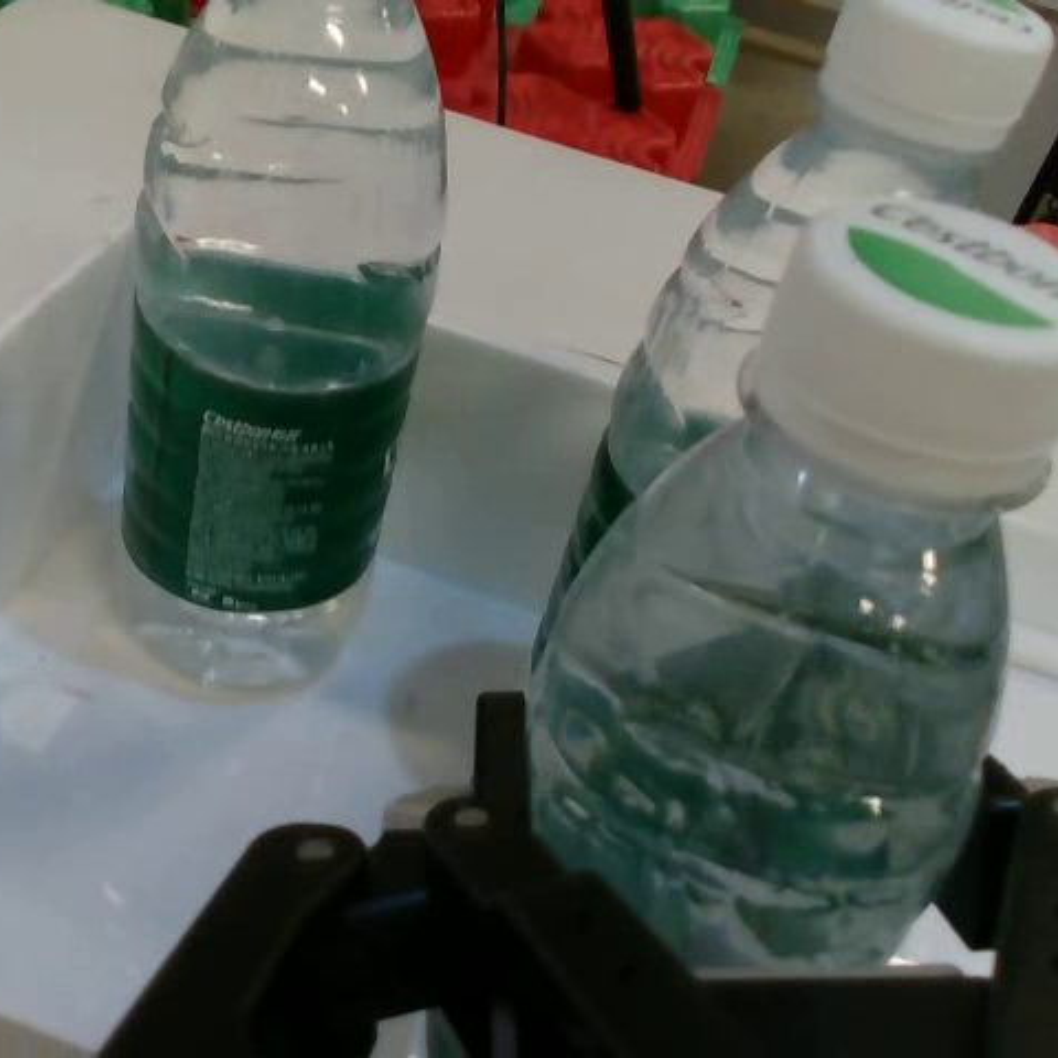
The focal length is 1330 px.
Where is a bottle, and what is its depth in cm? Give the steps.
Position in the image: (292, 203)
Opposite edges: (135, 335), (416, 348)
Size in the image = √((416 - 135)² + (348 - 335)²) = 281 px
Physical size ≈ 5.6 cm
Depth = focal length × physical size / size in the image = 1330 × 5.6 / 281 = 26.5 cm
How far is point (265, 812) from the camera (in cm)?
29.9
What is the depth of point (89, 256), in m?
0.308
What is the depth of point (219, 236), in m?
0.246
